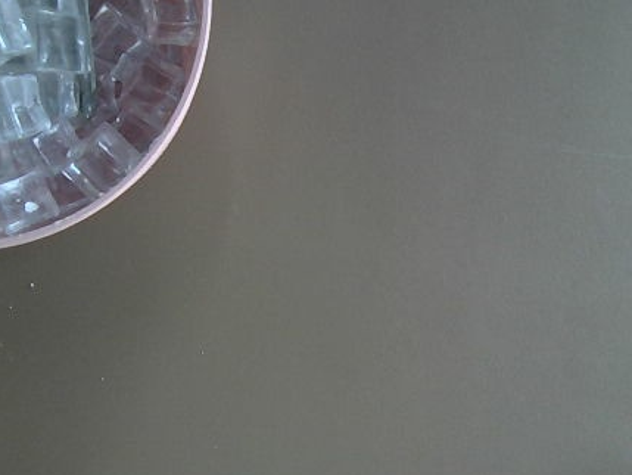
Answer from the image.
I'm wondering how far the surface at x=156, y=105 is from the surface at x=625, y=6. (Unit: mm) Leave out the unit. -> 255
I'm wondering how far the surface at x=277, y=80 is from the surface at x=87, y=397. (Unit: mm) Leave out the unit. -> 198
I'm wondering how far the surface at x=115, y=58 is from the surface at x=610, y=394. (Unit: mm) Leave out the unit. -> 309
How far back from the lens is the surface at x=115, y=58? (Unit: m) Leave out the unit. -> 0.308
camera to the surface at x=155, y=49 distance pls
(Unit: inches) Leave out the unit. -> 12.5
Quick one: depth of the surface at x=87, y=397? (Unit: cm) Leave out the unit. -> 36.4
